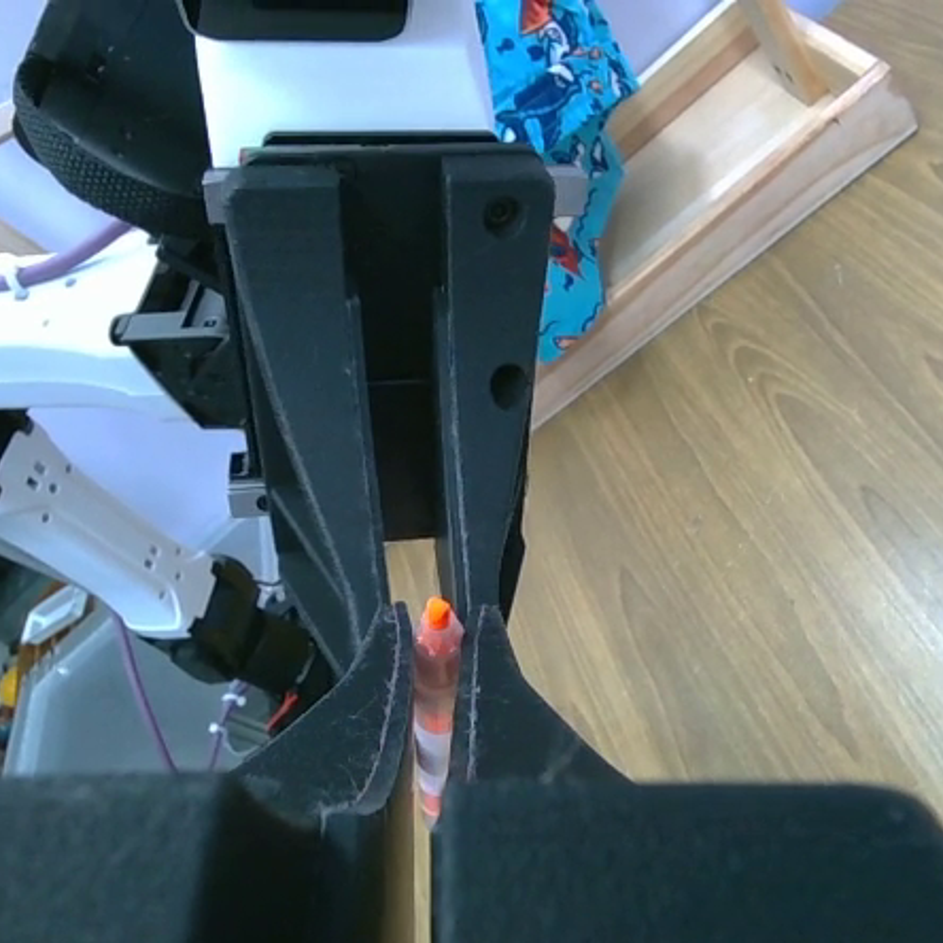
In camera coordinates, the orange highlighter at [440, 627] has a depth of 130 mm.
